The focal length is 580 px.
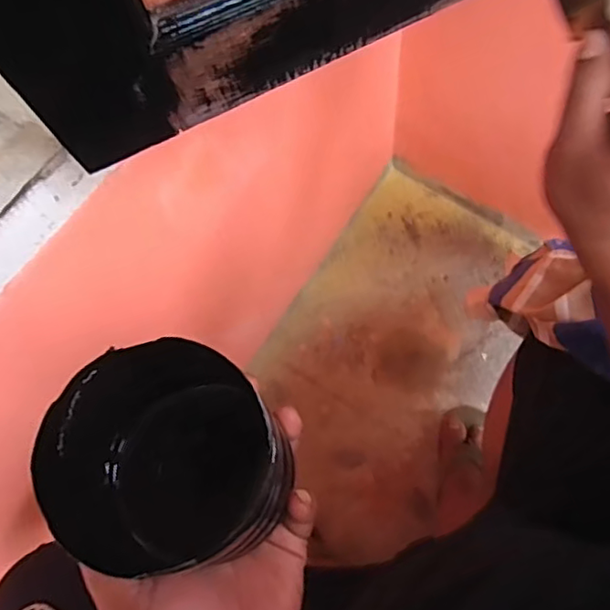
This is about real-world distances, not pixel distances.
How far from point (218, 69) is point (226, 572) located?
0.27 m

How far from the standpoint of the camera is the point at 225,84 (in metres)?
0.33

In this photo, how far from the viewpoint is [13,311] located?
0.39m

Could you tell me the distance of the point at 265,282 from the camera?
74.2 centimetres

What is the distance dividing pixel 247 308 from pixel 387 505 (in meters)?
0.35

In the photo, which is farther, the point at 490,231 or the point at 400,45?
the point at 490,231

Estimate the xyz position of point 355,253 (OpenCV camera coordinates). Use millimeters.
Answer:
(86, -85, 941)

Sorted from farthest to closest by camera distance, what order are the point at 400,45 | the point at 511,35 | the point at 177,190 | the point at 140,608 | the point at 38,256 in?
1. the point at 400,45
2. the point at 511,35
3. the point at 177,190
4. the point at 38,256
5. the point at 140,608

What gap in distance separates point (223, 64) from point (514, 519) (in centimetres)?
34.6

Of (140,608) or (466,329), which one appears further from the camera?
(466,329)

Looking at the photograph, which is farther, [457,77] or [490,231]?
[490,231]

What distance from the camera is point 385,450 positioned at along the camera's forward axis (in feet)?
2.77

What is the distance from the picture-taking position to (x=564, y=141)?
0.30m

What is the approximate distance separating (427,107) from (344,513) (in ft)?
1.93

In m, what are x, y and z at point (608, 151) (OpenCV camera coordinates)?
(0.162, -0.082, 0.289)

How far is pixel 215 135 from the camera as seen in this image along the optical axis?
47.0 cm

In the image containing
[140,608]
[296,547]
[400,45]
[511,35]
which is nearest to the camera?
[140,608]

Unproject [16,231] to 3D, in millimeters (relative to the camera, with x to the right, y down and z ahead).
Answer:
(-168, -44, 360)

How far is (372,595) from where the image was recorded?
38.0cm

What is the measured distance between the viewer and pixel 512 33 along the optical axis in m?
0.61

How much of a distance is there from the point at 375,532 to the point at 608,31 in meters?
0.70

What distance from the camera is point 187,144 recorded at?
0.45m

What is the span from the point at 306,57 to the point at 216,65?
2.23 inches
